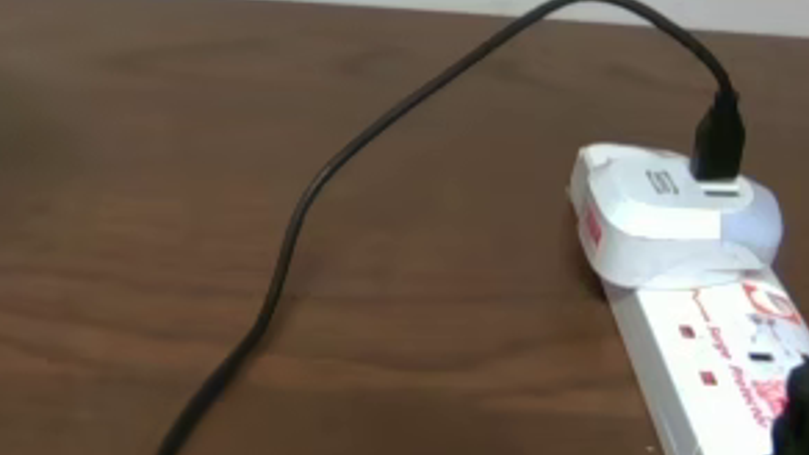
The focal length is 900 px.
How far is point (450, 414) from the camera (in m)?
0.316
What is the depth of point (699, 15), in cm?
61.1
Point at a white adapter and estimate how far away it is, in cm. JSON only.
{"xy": [680, 234], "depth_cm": 32.9}
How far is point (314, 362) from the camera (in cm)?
33.5
